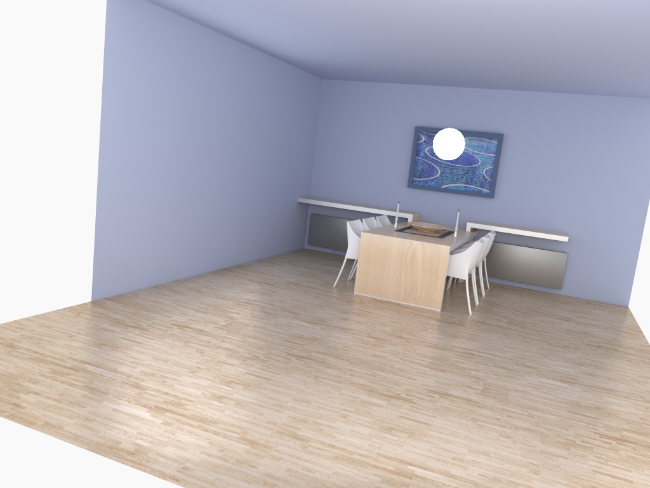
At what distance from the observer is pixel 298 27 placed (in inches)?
213

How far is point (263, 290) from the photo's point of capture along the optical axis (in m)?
6.15

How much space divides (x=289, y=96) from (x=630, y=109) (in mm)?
4492

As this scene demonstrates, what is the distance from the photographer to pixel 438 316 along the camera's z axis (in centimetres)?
589

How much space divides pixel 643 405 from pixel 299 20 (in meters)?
4.21

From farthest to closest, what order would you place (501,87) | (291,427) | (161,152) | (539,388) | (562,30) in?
1. (501,87)
2. (161,152)
3. (562,30)
4. (539,388)
5. (291,427)

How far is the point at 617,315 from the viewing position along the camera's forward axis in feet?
22.6

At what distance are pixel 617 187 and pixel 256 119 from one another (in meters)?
4.80

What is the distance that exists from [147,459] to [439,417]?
175 centimetres

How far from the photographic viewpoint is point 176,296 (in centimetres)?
550

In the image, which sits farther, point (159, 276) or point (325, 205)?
point (325, 205)

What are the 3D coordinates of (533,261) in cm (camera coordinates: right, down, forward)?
(289, 24, 781)

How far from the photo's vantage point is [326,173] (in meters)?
8.95

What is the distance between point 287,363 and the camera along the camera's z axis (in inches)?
161

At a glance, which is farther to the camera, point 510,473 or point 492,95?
point 492,95

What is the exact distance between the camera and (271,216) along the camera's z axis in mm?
7986

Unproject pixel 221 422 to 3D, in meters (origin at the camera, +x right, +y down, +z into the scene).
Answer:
(-0.57, 0.98, 3.10)

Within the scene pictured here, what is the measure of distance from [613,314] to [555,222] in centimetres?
148

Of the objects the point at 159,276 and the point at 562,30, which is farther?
the point at 159,276

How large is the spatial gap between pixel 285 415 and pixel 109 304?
245 cm

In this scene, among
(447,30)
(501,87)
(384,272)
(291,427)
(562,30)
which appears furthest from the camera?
(501,87)

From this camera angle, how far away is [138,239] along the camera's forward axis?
5.47 m

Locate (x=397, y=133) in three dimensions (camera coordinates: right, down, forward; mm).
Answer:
(1091, -1663, 8449)
